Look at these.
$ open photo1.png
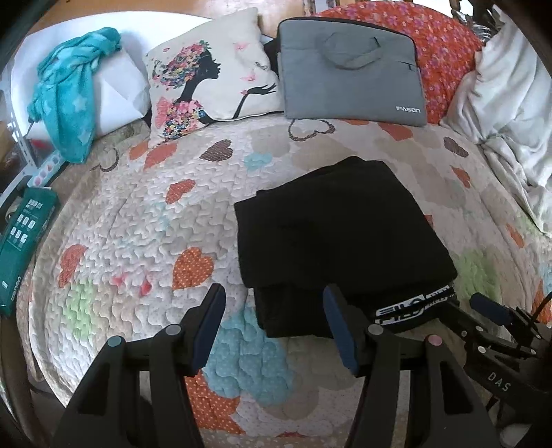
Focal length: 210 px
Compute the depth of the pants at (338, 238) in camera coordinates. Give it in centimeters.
17.2 cm
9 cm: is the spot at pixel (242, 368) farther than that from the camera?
yes
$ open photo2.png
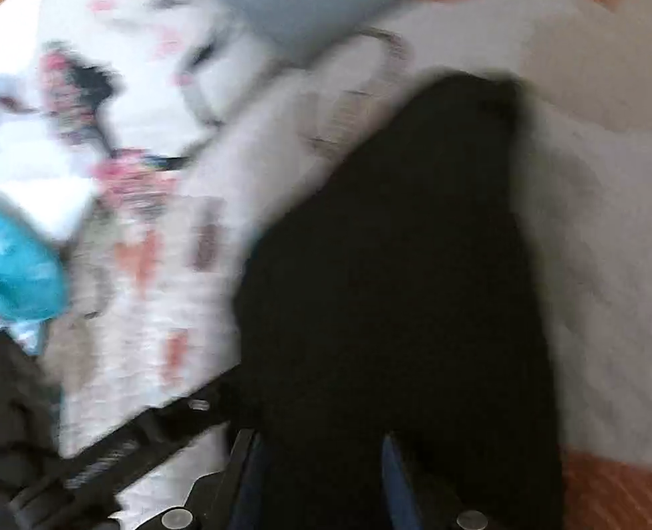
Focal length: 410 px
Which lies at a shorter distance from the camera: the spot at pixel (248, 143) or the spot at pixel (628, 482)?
the spot at pixel (628, 482)
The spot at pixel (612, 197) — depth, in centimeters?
13.0 cm
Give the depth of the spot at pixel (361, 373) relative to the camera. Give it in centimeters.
14.8 cm
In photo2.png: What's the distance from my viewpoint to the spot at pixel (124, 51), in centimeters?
35.0 cm
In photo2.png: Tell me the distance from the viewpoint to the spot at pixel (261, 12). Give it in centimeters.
30.4 cm
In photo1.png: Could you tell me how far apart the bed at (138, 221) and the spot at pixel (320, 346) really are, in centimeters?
32.6 cm
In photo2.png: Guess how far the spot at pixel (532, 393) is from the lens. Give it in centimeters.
10.9 cm
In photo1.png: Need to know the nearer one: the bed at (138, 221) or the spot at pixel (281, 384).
the spot at pixel (281, 384)
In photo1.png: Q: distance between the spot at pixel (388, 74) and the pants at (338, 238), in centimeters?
50.3 cm
